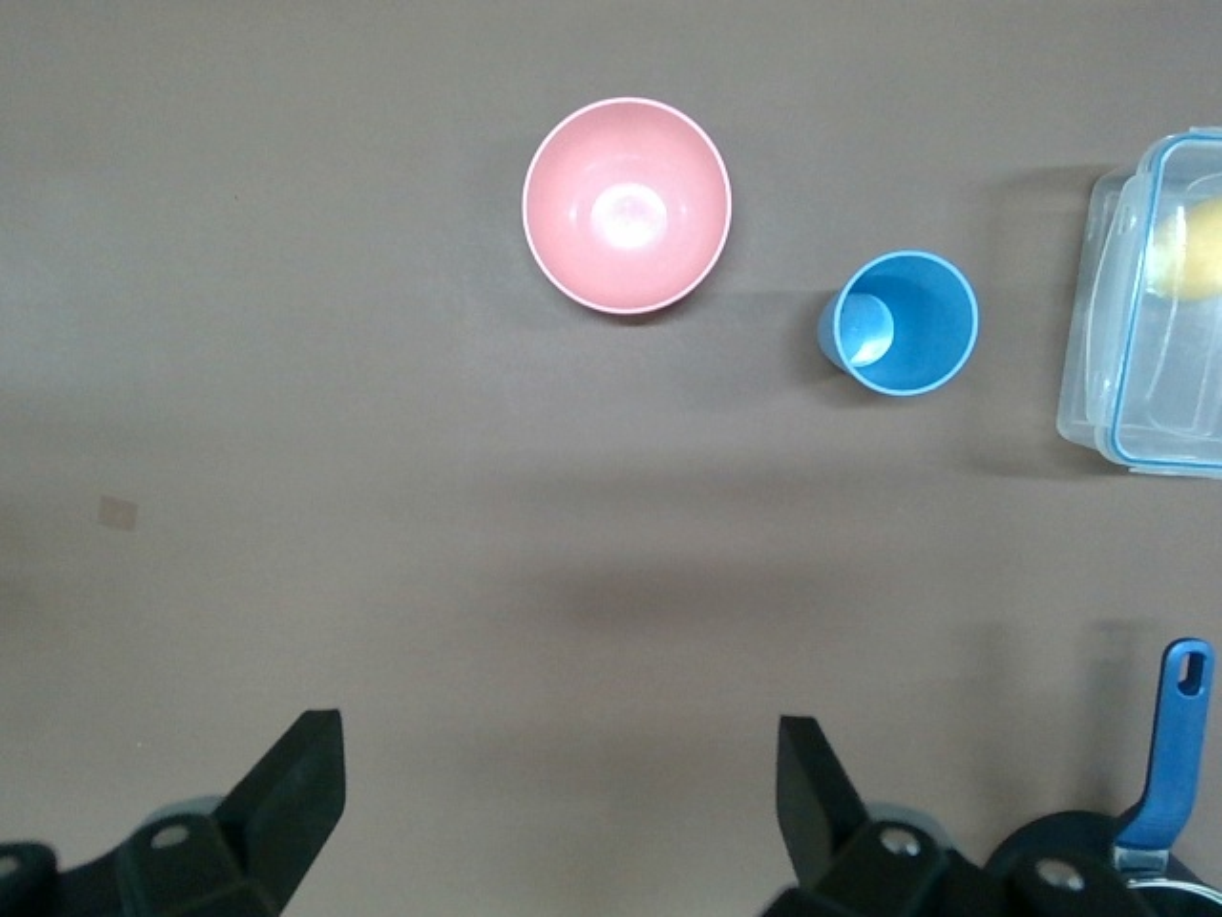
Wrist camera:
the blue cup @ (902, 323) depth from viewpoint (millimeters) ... 516
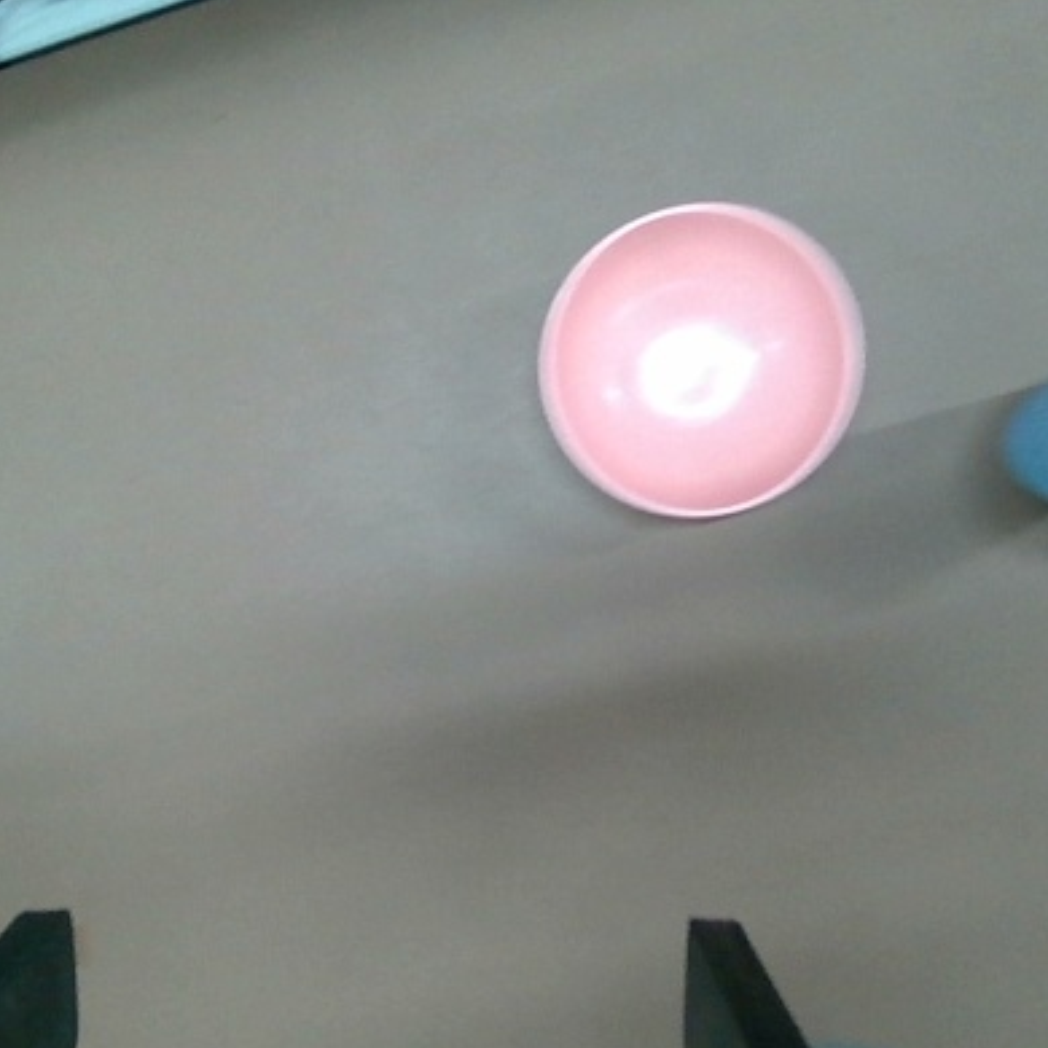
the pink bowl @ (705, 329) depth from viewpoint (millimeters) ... 496
